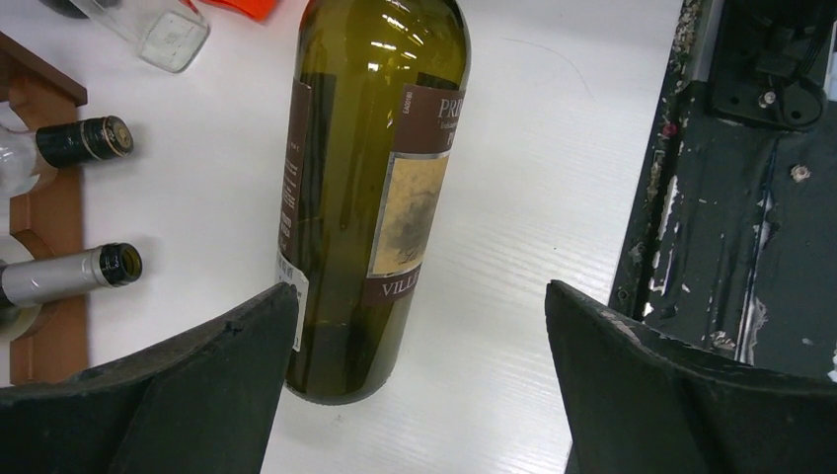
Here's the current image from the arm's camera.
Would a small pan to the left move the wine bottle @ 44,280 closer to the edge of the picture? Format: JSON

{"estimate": "no"}

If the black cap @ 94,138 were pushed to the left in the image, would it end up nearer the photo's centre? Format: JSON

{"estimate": "no"}

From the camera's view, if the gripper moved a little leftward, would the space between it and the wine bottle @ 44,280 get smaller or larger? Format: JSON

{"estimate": "smaller"}

